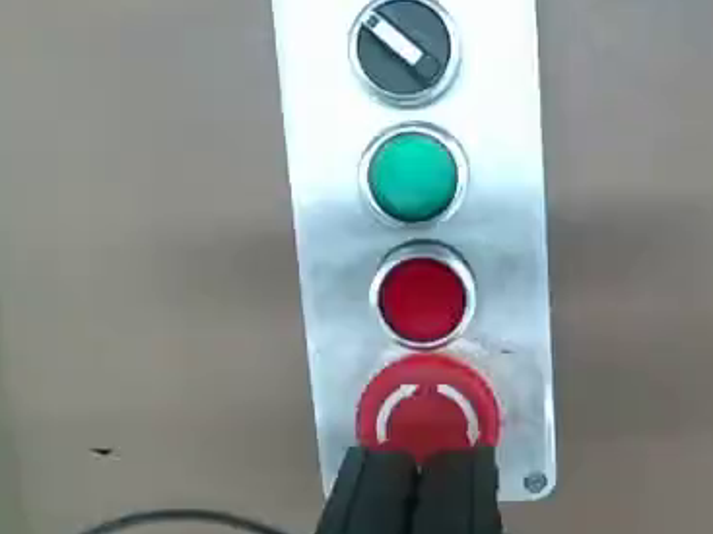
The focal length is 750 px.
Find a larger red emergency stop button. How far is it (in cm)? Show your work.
Location: (424, 408)
Opposite edges: (358, 406), (498, 406)
Apparent size = 498 - 358 = 140 px
Physical size ≈ 3.7 cm
Depth = focal length * physical size / apparent size = 750 * 3.7 / 140 = 19.8 cm
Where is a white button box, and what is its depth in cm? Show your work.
Location: (315, 167)
Opposite edges: (293, 219), (545, 203)
Apparent size = sqrt((545 - 293)^2 + (219 - 203)^2) = 253 px
Physical size ≈ 7.0 cm
Depth = focal length * physical size / apparent size = 750 * 7.0 / 253 = 20.8 cm
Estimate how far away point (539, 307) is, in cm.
21.5
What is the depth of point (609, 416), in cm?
29.2
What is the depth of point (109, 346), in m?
0.287
